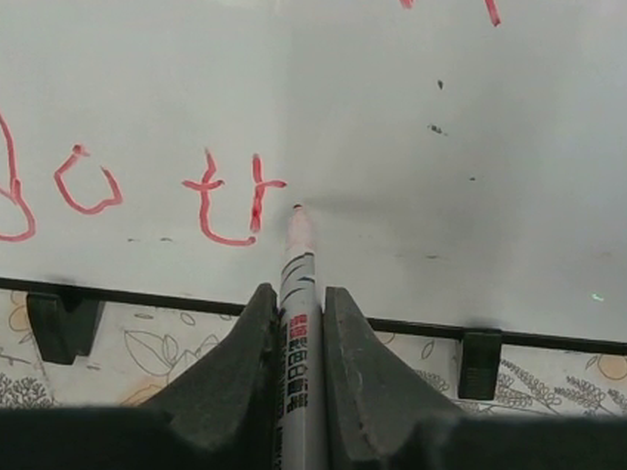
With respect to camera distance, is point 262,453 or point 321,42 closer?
point 262,453

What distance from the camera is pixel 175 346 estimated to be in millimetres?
260

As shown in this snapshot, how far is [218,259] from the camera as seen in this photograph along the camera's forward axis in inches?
8.96

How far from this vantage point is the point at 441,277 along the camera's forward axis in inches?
8.60

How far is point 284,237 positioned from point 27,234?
3.82 inches

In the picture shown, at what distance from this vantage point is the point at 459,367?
0.744 feet

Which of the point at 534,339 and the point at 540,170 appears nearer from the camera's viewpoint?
the point at 540,170

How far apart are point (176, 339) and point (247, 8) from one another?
142 mm

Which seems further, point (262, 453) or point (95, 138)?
point (95, 138)

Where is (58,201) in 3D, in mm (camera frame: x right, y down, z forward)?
(-89, -12, 222)

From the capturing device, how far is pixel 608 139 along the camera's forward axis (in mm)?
182

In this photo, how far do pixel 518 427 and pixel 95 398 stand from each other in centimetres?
24.9

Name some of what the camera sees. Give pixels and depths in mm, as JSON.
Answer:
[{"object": "whiteboard", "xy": [562, 129], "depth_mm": 182}, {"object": "grey red-tipped marker", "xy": [296, 254], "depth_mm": 171}]

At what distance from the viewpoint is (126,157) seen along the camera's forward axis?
20.7 cm

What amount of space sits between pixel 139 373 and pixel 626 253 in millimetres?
185

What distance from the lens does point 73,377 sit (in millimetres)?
259

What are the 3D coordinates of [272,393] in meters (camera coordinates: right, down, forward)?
(-0.007, 0.026, 0.106)

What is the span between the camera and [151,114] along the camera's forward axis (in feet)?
0.65
